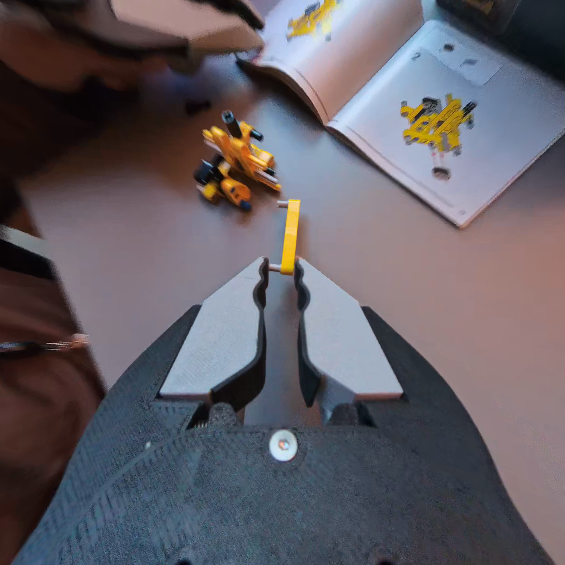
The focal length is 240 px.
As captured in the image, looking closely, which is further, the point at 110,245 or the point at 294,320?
the point at 110,245

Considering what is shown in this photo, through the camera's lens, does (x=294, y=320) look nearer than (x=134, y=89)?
Yes

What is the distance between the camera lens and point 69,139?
23.9 centimetres

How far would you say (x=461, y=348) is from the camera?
5.44 inches

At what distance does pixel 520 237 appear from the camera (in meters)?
0.140

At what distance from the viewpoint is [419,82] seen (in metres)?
0.164

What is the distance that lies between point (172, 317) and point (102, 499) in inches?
6.21

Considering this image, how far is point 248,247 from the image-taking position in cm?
18.2

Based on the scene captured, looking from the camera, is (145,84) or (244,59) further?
(145,84)

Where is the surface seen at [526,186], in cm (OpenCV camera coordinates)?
(14.7, -5.8, 14.3)

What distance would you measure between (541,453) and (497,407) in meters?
0.026

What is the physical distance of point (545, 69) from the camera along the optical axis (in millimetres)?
148

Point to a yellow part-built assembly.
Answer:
(235, 165)

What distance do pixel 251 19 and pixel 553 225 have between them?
0.805 feet

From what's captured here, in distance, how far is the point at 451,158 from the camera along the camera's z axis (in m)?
0.154

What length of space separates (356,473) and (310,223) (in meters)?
0.150

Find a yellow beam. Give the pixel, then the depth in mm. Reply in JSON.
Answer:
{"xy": [291, 232], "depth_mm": 155}

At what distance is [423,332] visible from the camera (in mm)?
144

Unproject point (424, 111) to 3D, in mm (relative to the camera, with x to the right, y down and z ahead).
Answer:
(97, -117, 162)
